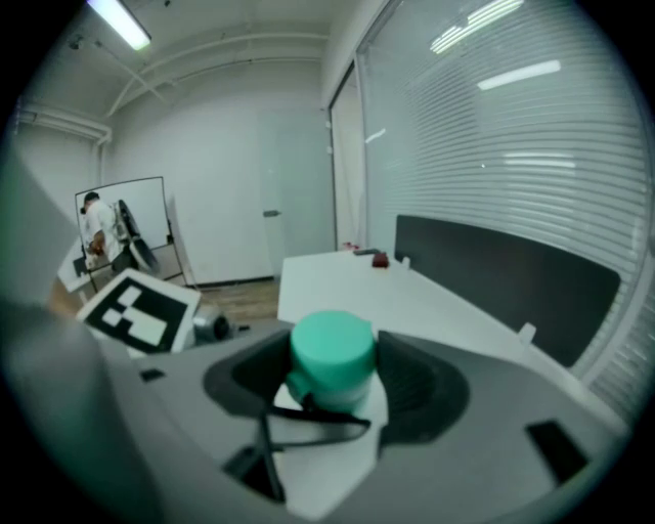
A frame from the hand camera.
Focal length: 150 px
> Say the depth of the spot at (224,317). Answer in cm. A rough figure will do.
The spot at (224,317) lies at roughly 10 centimetres from the camera.
> camera to the spot at (359,379) distance pls
Answer in cm. A rough figure will do.
The distance between the camera and the spot at (359,379) comes out to 8 centimetres.
> depth of the spot at (295,183)
Answer in cm. A rough figure will do.
The distance from the camera to the spot at (295,183) is 176 centimetres.
> What is the depth value of the spot at (194,179)? Answer in cm. A rough figure will do.
The camera is separated from the spot at (194,179) by 161 centimetres.
> So how far away from us is the spot at (199,326) in this picture? Answer in cm. A rough figure will do.
The spot at (199,326) has a depth from the camera of 8 centimetres.
> What distance is there between the spot at (194,179) and the spot at (299,271)? Answer in cm. A rough figure will do.
The distance separating the spot at (194,179) and the spot at (299,271) is roughly 226 centimetres.
> Can you see whether the spot at (299,271) or the spot at (465,275) is farther from the camera?
Of the spot at (299,271) and the spot at (465,275), the more distant from the viewpoint is the spot at (299,271).
> Can you estimate how far the spot at (224,317) is from the spot at (199,326)? Answer in cm. A rough figure will do.
The estimated distance from the spot at (224,317) to the spot at (199,326) is 2 centimetres.
